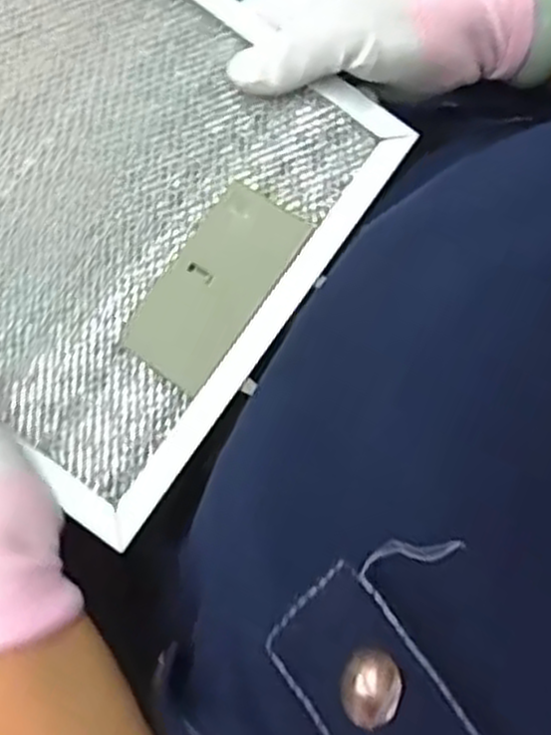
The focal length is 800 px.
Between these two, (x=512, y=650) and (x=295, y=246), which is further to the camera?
(x=295, y=246)

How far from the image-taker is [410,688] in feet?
0.61

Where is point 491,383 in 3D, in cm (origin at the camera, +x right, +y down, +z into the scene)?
(5.2, 0.2, 20.9)

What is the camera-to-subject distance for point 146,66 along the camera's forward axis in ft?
1.13

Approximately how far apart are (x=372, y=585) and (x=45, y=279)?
0.667 ft

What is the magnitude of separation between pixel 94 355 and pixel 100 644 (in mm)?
106

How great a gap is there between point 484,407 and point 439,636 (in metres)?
0.05

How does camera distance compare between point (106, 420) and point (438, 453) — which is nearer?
point (438, 453)

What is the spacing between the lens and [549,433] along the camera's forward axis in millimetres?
194

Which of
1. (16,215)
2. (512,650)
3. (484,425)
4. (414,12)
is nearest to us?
(512,650)

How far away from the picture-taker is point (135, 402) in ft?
1.09

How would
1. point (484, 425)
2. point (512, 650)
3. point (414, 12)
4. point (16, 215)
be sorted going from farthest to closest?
1. point (16, 215)
2. point (414, 12)
3. point (484, 425)
4. point (512, 650)

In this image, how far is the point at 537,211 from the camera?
0.23 metres

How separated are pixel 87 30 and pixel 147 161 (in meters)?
0.07

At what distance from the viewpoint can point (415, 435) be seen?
0.22m

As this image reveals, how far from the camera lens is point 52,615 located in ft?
0.97

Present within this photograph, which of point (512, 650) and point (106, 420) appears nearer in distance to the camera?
point (512, 650)

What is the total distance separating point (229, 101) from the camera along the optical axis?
0.34 m

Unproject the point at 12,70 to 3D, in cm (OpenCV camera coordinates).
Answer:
(-12.4, -13.9, 34.7)

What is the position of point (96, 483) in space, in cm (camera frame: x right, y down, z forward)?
(-7.2, 4.3, 32.6)

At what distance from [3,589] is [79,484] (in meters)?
0.06

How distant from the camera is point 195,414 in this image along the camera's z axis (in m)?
0.33

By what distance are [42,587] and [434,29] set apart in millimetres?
258
